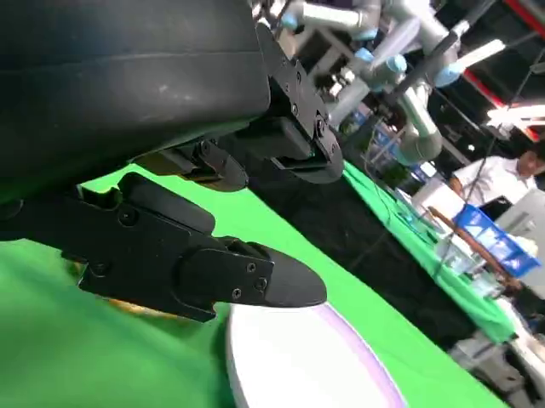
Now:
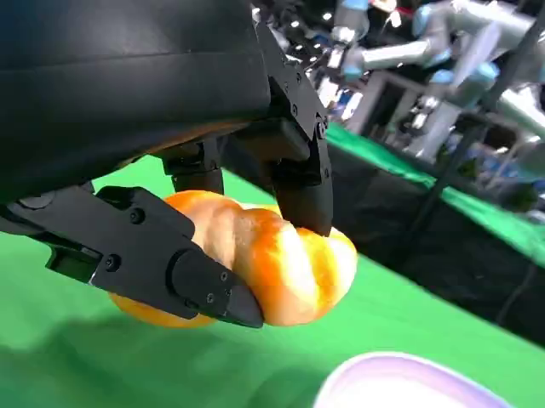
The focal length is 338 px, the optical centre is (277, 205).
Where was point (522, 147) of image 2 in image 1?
[407, 135]
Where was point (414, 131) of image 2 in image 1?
[328, 96]
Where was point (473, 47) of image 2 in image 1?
[396, 34]
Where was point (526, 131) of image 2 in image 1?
[413, 124]
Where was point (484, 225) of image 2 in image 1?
[361, 196]
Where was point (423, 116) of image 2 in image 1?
[340, 86]
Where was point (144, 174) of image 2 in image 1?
hidden
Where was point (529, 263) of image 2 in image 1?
[383, 229]
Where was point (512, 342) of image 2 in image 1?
[354, 283]
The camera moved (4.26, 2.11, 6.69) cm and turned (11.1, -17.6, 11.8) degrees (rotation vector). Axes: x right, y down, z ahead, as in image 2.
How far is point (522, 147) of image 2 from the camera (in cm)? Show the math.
Same point in image 1: (407, 135)
Lens distortion: small
With the camera's turn undone = (407, 135) rotated by (-11.1, 17.6, -11.8) degrees = (525, 155)
Disparity in y = 155 - 147 = 8 px, too small to triangulate
Depth ≈ 131.7 cm
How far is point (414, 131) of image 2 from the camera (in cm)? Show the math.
Same point in image 1: (328, 96)
Lens distortion: small
With the camera's turn undone = (328, 96) rotated by (-11.1, 17.6, -11.8) degrees = (419, 139)
Disparity in y = 139 - 131 = 8 px, too small to triangulate
Depth ≈ 140.8 cm
